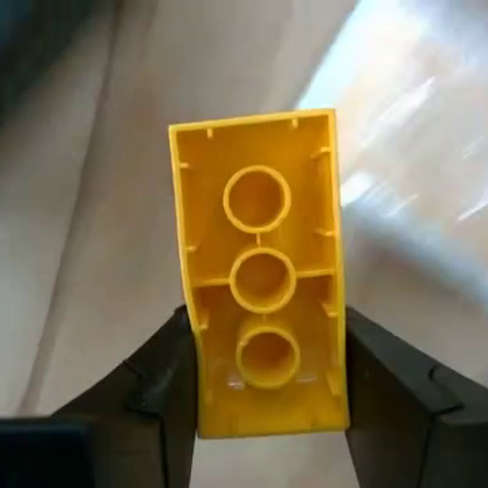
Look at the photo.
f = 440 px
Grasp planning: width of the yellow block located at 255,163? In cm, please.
3.1 cm

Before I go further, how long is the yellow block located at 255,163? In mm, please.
62 mm

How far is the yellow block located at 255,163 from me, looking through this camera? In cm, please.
8.8 cm

